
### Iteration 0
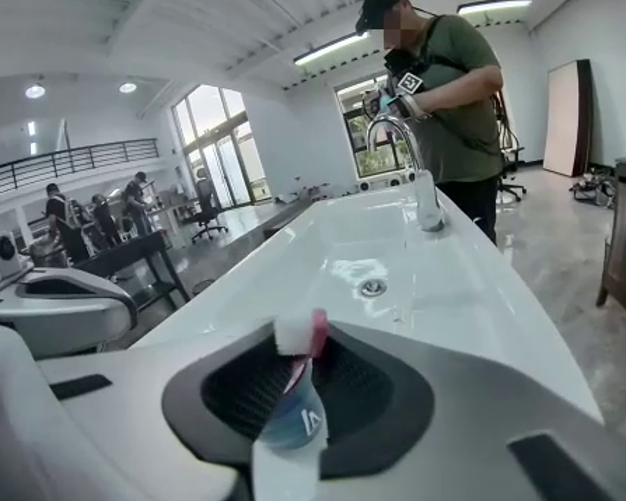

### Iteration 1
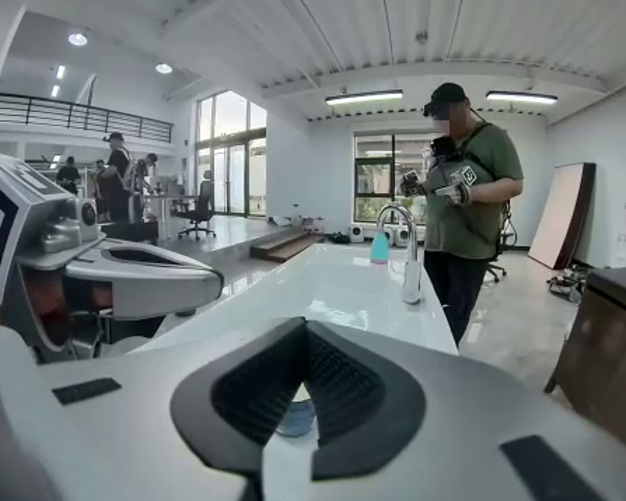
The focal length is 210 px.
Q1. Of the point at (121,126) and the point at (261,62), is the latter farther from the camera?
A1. no

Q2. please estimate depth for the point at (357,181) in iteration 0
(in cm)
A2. It's 437.2 centimeters away.

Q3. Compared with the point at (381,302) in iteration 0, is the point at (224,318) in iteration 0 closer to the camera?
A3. yes

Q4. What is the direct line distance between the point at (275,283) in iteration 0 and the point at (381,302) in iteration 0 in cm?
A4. Somewhere around 26.1 centimeters.

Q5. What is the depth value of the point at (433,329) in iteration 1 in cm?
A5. Close to 39.1 centimeters.

